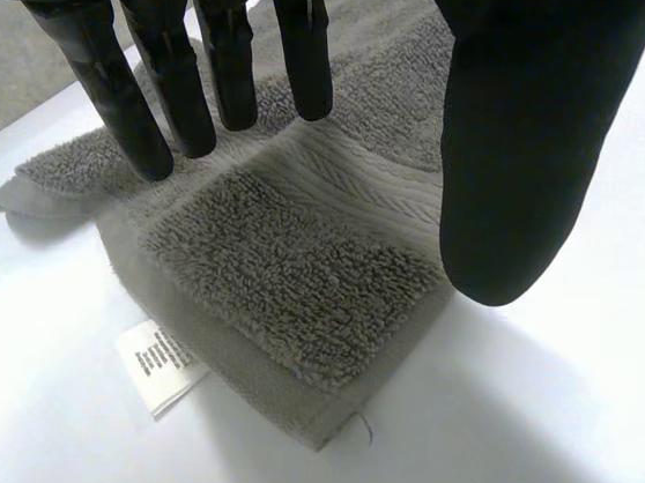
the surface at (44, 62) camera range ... 59.3 cm
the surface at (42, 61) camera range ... 59.1 cm
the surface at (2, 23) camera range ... 55.2 cm
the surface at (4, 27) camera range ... 55.4 cm
